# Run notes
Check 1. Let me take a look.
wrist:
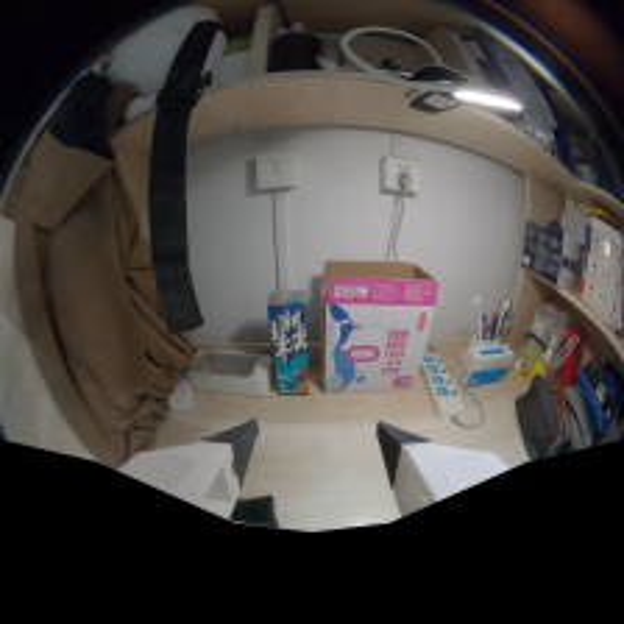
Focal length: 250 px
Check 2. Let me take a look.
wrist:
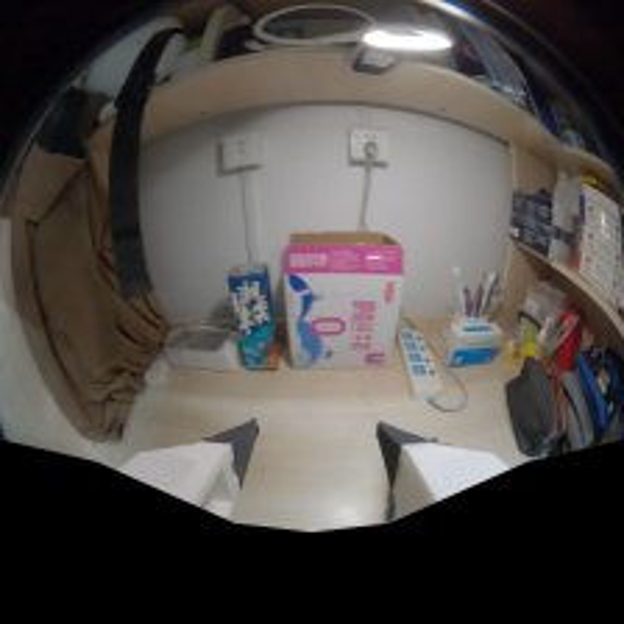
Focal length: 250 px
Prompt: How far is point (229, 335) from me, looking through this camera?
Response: Looks like 22.3 inches.

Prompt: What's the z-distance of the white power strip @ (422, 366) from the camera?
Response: The depth is 19.2 inches.

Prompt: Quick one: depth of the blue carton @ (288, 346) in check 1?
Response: The blue carton @ (288, 346) in check 1 sits about 18.9 inches away.

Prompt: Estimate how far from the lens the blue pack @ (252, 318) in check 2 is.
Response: Roughly 18.6 inches from the viewpoint.

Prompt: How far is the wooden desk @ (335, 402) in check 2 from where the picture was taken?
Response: It's about 18.1 inches away.

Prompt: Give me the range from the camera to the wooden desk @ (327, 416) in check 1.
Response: Approximately 19.3 inches.

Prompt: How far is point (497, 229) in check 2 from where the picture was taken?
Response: 20.9 inches from the camera.

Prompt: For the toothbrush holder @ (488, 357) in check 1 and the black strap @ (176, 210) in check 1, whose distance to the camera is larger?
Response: The toothbrush holder is deeper.

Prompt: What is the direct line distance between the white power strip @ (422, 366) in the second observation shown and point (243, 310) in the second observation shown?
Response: Somewhere around 15.5 inches.

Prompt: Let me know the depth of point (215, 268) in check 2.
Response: Roughly 24.6 inches.

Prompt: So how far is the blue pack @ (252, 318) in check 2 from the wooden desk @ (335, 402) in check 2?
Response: Estimated: 9.2 inches.

